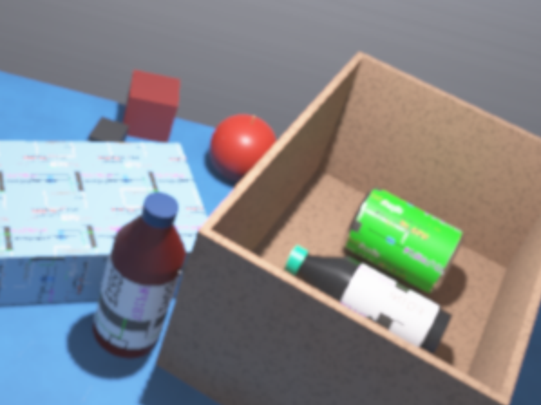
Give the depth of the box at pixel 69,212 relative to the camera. 823 millimeters
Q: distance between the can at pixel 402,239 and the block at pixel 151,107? 319 millimeters
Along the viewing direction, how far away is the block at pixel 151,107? 1009 millimeters
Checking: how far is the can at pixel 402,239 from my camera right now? 937 millimeters
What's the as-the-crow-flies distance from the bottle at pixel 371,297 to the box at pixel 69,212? 300 millimeters
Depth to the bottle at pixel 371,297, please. 870 millimeters
